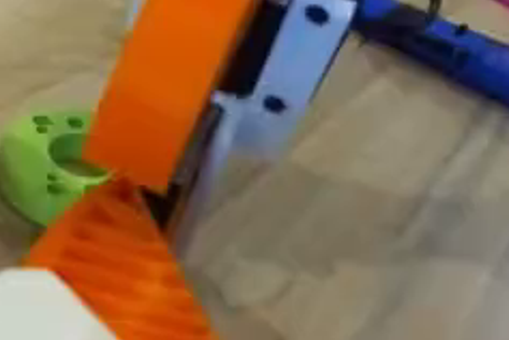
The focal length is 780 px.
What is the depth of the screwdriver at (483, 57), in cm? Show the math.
True span ≈ 4.3 cm
Endpoints: (469, 88), (492, 39)
Span in pixels = √((492 − 469)² + (88 − 39)²) = 54 px
Distance from the camera = focal length × true span / span in pixels = 780 × 4.3 / 54 = 62.1 cm
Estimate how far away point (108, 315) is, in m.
0.115
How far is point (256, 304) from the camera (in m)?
0.393
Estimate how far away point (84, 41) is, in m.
0.550
